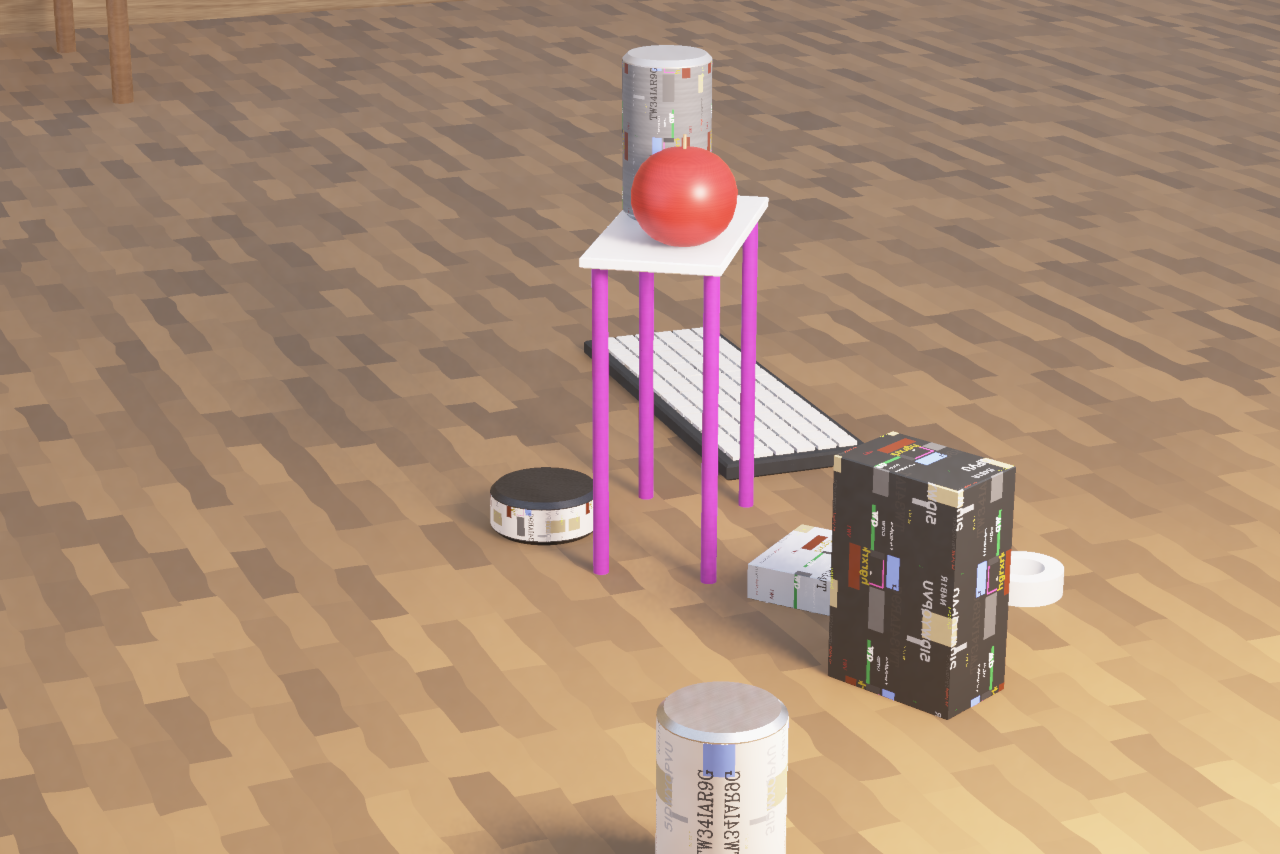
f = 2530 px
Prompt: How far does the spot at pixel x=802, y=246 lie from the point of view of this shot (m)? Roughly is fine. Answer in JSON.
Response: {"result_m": 2.7}

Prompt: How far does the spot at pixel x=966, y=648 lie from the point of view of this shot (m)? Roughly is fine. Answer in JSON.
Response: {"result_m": 1.6}

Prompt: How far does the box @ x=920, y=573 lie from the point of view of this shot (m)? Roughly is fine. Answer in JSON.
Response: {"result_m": 1.6}

